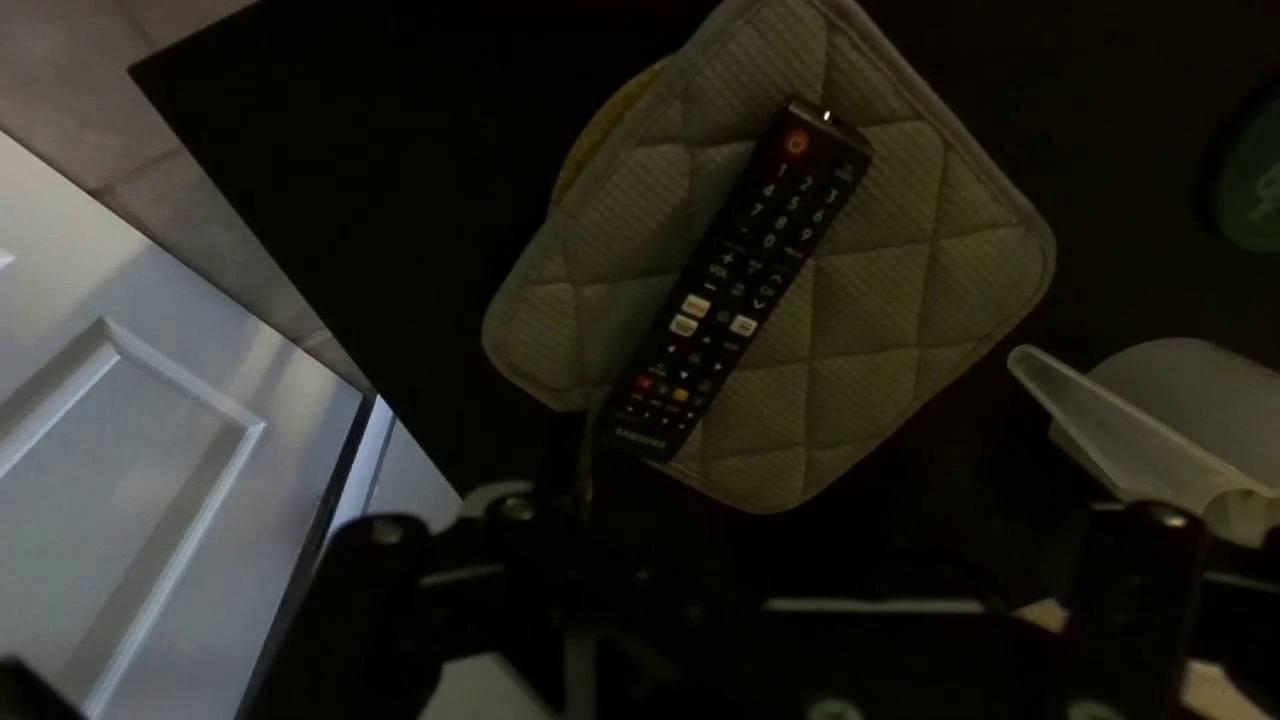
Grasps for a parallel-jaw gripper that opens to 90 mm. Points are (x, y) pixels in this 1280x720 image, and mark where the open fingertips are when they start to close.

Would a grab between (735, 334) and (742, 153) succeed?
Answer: No

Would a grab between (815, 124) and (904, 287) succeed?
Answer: No

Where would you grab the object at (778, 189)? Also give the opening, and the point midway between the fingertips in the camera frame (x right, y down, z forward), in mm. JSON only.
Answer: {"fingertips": [[647, 259], [776, 317]], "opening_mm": 65, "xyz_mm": [30, -31, 312]}

